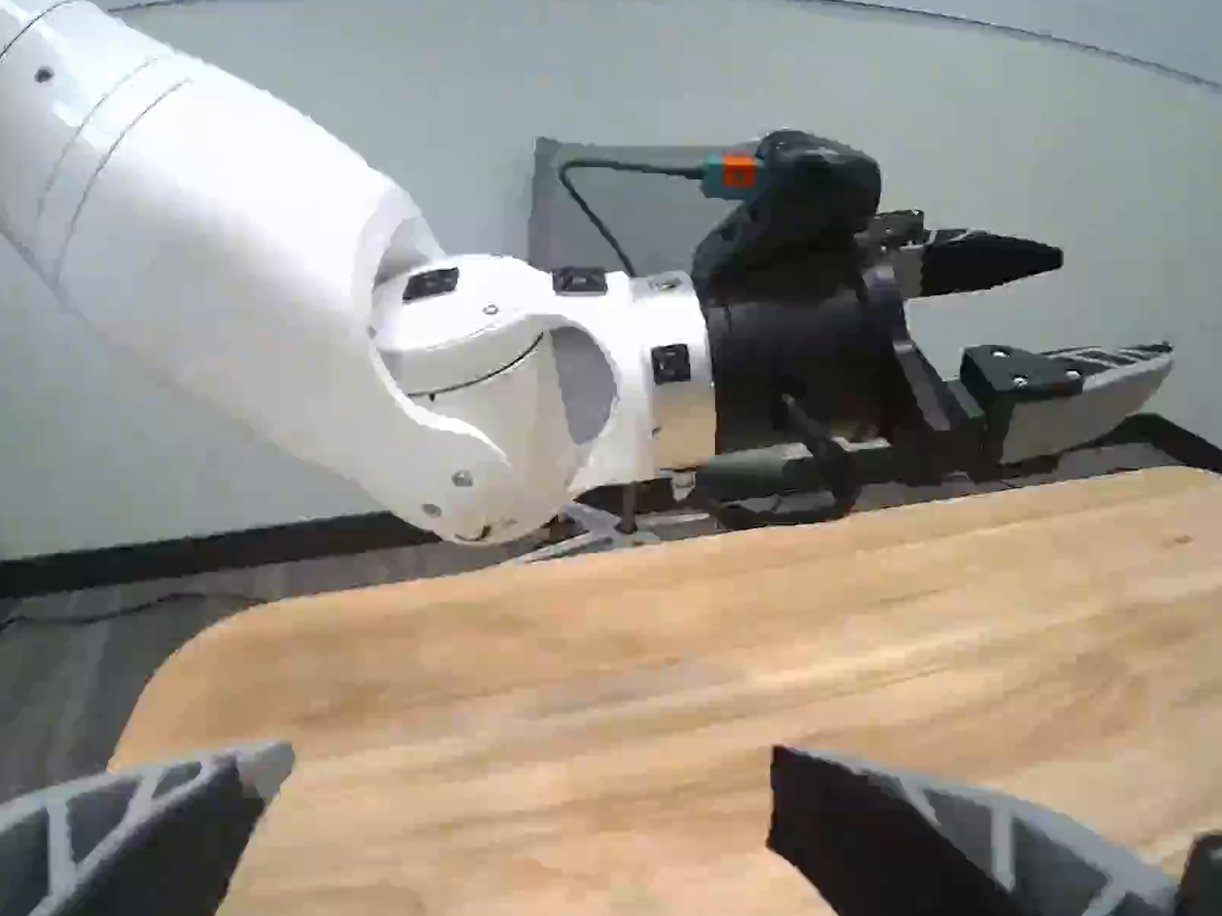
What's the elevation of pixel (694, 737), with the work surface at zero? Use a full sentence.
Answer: Measured up from the work surface, pixel (694, 737) is at 0.0 centimeters.
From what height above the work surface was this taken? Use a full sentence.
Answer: The camera is 28.0 centimeters above the work surface.
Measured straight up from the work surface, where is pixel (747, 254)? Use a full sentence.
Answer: Measured up from the work surface, pixel (747, 254) is at 22.9 centimeters.
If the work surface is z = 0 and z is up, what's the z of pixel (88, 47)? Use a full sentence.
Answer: Pixel (88, 47) is 30.4 centimeters above the work surface.
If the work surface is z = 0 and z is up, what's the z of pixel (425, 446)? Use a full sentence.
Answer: Pixel (425, 446) is 17.3 centimeters above the work surface.
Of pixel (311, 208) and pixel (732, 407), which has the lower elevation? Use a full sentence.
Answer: Of pixel (311, 208) and pixel (732, 407), pixel (732, 407) is lower.
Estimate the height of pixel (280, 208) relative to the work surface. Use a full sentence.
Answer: Relative to the work surface, the height of pixel (280, 208) is 25.1 centimeters.
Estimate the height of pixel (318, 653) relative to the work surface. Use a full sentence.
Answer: Relative to the work surface, the height of pixel (318, 653) is 0.0 centimeters.
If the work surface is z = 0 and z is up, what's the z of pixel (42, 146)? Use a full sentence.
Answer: Pixel (42, 146) is 27.7 centimeters above the work surface.
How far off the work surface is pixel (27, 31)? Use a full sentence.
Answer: Pixel (27, 31) is 31.2 centimeters above the work surface.
